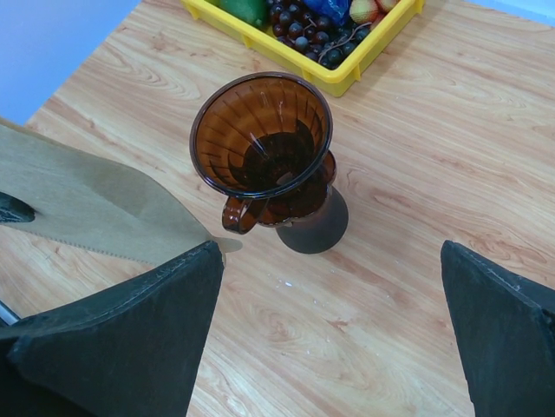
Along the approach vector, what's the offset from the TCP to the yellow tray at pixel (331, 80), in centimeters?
Approximately 33.7 centimeters
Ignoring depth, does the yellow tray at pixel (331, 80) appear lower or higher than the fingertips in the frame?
Higher
